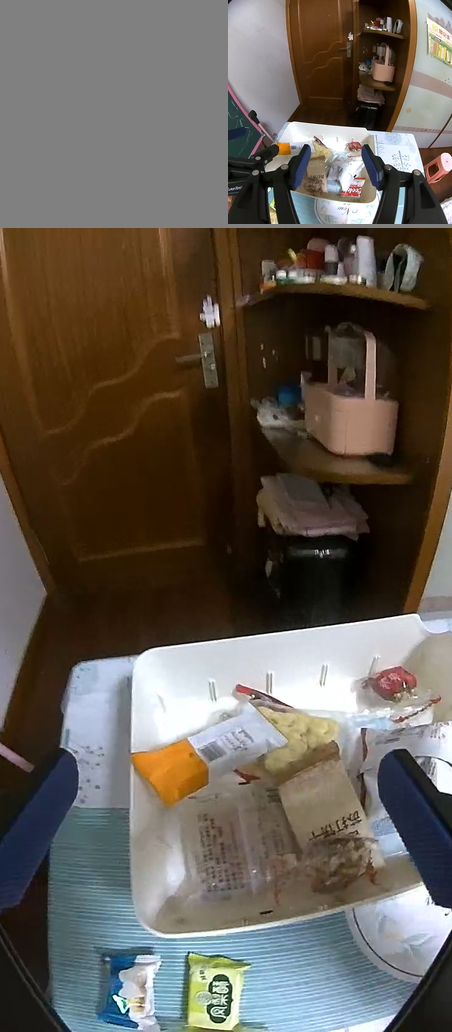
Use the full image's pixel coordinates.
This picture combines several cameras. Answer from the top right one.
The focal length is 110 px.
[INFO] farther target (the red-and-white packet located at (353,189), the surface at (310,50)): The surface at (310,50)
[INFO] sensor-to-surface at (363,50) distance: 107.4 cm
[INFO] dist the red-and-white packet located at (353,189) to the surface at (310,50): 144.8 cm
